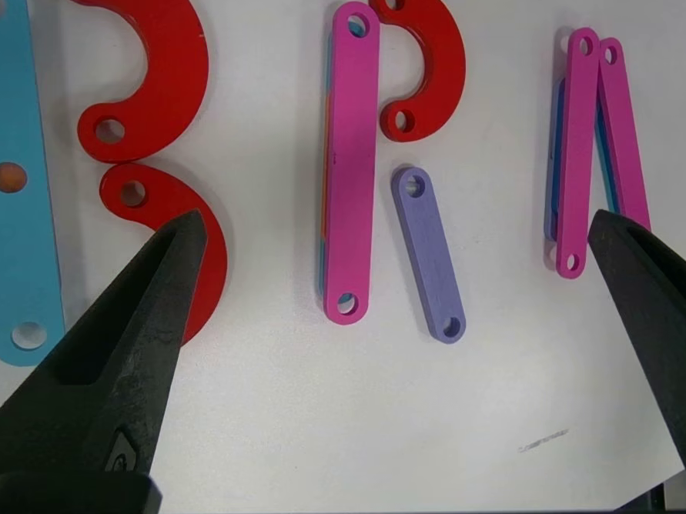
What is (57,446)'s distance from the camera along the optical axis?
65 mm

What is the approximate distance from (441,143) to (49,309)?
0.172m

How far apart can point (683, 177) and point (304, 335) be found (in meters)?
0.271

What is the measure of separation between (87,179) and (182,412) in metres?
0.094

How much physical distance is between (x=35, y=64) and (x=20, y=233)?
2.19 inches

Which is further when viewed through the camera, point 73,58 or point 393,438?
point 393,438

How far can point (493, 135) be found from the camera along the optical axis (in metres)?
0.244

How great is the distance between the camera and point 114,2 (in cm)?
16.3

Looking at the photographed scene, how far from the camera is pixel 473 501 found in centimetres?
26.7

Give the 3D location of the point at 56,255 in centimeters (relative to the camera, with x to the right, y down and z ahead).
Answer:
(-9.5, 0.0, 16.8)

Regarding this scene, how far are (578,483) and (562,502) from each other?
0.052 feet

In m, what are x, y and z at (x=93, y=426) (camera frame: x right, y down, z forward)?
(-0.033, 0.023, 0.068)

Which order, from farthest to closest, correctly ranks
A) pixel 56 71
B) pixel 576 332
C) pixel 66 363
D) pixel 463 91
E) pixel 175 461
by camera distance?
pixel 576 332
pixel 463 91
pixel 175 461
pixel 56 71
pixel 66 363

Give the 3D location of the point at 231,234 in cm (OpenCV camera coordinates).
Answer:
(-4.3, -0.9, 19.7)

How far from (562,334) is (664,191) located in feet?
0.389

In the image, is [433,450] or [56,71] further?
[433,450]

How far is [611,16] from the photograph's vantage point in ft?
0.880

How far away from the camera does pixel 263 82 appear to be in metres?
0.194

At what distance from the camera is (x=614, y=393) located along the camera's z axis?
0.307 m

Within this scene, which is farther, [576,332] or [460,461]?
[576,332]

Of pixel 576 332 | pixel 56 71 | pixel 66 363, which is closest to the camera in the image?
pixel 66 363

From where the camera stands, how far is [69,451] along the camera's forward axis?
0.065m

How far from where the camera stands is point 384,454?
24.0cm
